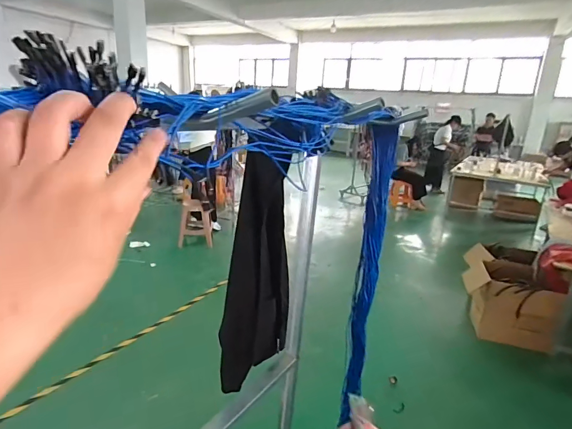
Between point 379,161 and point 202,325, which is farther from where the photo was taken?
point 202,325

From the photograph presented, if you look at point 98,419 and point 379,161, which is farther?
point 98,419

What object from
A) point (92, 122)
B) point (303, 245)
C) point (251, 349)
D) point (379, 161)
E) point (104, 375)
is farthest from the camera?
point (104, 375)

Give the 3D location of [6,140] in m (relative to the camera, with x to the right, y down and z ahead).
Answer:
(-0.154, -0.041, 0.202)

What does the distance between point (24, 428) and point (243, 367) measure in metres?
1.452

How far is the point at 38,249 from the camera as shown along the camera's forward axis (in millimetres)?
199

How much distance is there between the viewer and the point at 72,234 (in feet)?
0.682

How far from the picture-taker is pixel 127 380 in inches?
86.29

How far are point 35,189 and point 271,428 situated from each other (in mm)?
1756

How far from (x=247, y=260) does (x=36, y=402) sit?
165.5 centimetres

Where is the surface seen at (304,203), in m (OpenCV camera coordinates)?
(0.058, -0.034, 1.132)

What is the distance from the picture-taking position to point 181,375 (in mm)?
2242

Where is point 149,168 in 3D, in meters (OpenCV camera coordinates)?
(-0.093, -0.031, 0.250)

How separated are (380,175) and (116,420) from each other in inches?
80.62

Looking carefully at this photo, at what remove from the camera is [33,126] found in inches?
8.08

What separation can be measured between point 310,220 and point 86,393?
1.841 m

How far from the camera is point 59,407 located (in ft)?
6.621

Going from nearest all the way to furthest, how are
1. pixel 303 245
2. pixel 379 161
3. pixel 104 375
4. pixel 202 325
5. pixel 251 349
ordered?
pixel 379 161, pixel 303 245, pixel 251 349, pixel 104 375, pixel 202 325

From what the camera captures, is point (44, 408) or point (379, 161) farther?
point (44, 408)

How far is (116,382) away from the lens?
217.9 centimetres

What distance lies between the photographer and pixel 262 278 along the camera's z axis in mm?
1292

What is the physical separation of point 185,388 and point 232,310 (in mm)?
1133

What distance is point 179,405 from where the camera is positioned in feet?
7.001
